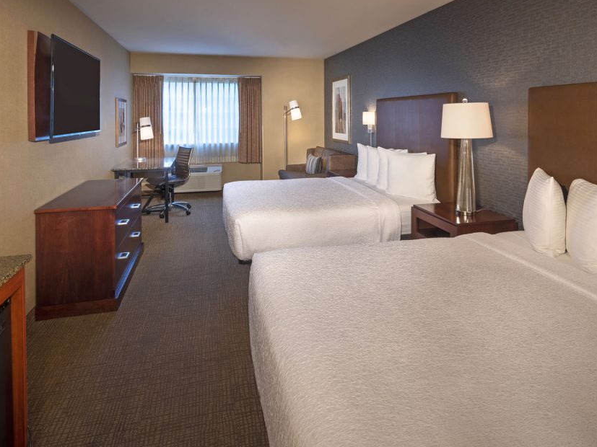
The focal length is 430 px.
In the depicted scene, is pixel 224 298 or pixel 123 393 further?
pixel 224 298

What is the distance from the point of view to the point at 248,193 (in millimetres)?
4463

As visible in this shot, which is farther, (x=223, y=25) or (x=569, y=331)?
(x=223, y=25)

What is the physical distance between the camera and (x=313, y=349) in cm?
143

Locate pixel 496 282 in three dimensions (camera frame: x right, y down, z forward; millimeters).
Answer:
(922, 277, 1999)

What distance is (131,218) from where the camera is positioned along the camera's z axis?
158 inches

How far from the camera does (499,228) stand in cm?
330

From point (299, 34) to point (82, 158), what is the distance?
313 centimetres

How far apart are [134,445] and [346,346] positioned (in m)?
1.13

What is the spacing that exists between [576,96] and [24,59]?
3689 mm

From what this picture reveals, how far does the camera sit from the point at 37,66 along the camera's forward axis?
316 centimetres

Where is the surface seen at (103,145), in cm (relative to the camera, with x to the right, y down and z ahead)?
(-239, -96, 526)

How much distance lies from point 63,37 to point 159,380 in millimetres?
3279

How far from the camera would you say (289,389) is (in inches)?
50.7

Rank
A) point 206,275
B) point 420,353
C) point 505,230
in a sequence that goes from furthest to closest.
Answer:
point 206,275
point 505,230
point 420,353

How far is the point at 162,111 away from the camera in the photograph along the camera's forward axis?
7807 mm

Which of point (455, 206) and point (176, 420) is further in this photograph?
point (455, 206)

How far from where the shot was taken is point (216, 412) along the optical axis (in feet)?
6.89

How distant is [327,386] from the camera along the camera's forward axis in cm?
124

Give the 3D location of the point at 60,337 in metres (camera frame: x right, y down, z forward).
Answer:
(-1.57, 0.75, 2.84)

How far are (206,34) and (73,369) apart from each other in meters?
4.58

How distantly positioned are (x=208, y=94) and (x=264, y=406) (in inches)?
290

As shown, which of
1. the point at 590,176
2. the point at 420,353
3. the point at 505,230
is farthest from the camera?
the point at 505,230
